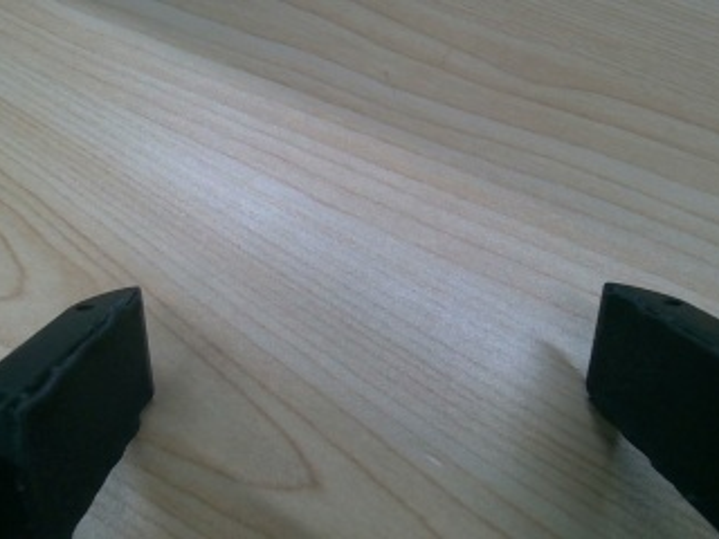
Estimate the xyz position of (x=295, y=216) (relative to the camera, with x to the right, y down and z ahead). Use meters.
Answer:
(-0.016, -0.013, 0.122)

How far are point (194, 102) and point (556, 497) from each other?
5.22 inches

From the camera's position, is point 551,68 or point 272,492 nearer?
point 272,492

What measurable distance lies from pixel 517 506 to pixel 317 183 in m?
0.09

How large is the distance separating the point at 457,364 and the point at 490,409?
0.44 inches

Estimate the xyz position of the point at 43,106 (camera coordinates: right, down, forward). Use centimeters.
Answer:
(-9.1, -4.7, 13.4)

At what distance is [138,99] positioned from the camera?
137 millimetres

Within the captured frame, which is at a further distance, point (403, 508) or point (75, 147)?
point (75, 147)

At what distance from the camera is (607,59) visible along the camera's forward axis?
157mm

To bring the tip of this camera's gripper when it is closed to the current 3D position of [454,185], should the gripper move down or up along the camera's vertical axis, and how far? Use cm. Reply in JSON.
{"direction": "up", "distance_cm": 2.9}

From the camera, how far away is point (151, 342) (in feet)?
0.34

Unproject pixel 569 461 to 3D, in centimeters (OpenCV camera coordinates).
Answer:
(4.2, 3.8, 10.0)

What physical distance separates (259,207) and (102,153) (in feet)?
0.15

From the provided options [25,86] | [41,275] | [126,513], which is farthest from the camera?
[25,86]

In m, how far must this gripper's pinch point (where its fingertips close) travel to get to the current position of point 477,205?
0.04

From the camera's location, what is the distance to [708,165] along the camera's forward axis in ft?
0.46

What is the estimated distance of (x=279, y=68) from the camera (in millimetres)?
146

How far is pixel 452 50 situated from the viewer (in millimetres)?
155

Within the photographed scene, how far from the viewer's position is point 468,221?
0.12 m

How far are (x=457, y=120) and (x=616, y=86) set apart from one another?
0.05 meters

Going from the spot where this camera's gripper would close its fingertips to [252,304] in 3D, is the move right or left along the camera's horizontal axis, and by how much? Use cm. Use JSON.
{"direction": "left", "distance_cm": 2.6}

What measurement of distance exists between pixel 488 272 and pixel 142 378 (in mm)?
80

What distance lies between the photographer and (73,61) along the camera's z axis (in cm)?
14.3

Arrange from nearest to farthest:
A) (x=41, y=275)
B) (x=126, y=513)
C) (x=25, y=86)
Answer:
1. (x=126, y=513)
2. (x=41, y=275)
3. (x=25, y=86)

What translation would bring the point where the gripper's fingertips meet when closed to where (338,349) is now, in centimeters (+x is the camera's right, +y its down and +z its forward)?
(-0.6, 1.1, -0.5)

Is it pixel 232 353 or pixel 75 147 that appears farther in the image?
pixel 75 147

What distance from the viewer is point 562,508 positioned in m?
0.10
